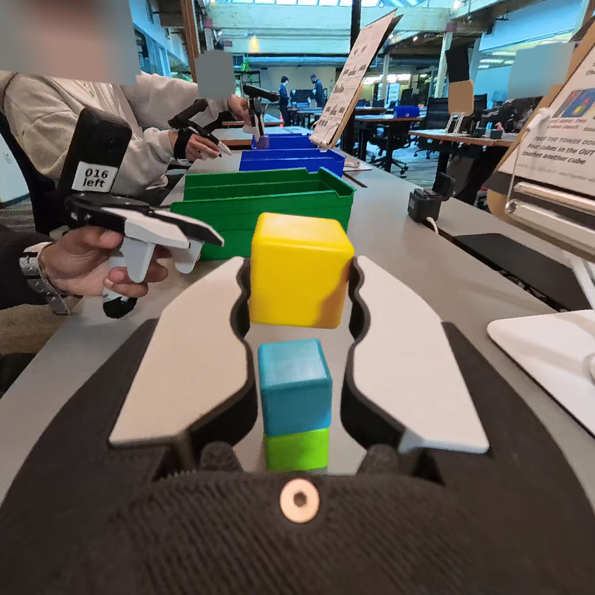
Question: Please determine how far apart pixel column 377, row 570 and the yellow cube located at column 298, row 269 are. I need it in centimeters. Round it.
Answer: Roughly 10 cm in a straight line.

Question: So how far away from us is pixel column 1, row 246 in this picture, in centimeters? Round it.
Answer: Roughly 34 cm.

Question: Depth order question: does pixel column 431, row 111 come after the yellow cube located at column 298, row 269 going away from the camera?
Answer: Yes

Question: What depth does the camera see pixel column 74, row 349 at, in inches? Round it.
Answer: Estimated at 13 in.

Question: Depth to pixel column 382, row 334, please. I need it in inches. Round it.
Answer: 4 in from the camera.

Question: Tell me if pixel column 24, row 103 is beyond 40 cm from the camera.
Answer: Yes

